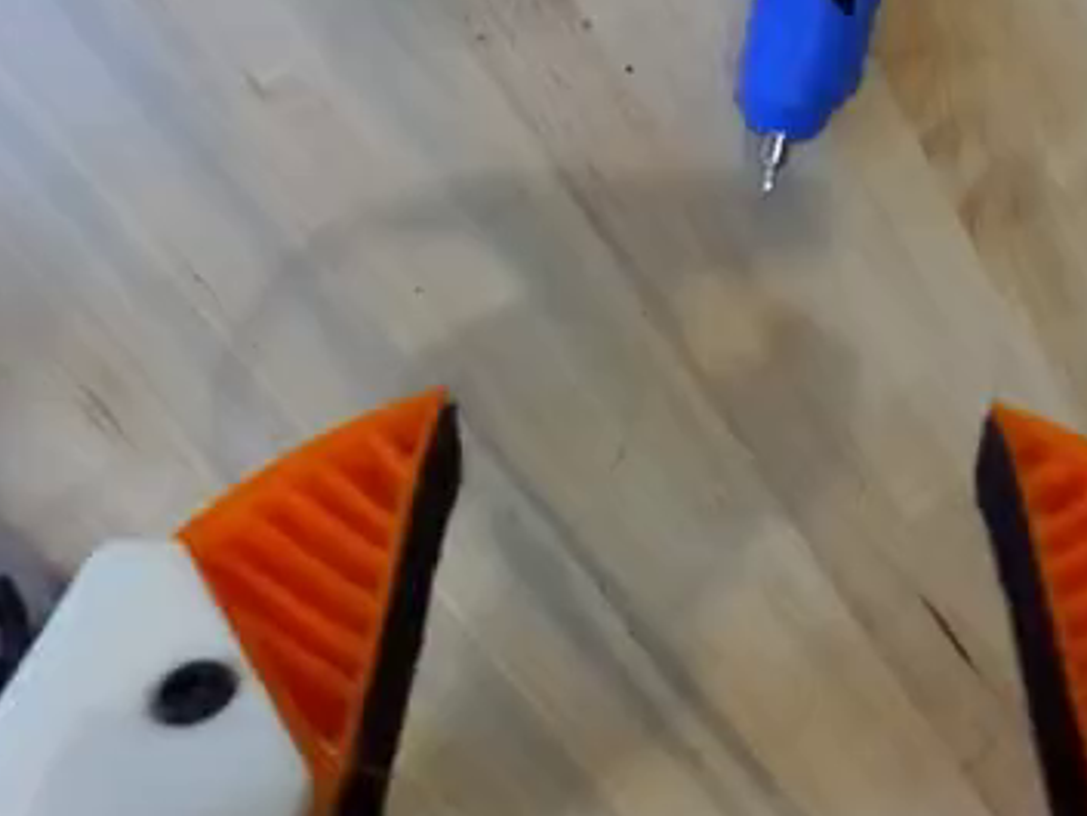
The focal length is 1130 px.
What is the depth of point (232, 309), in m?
0.44
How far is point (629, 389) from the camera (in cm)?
48.2
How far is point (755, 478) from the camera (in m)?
0.51
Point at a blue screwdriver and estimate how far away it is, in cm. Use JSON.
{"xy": [789, 50], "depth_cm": 42.0}
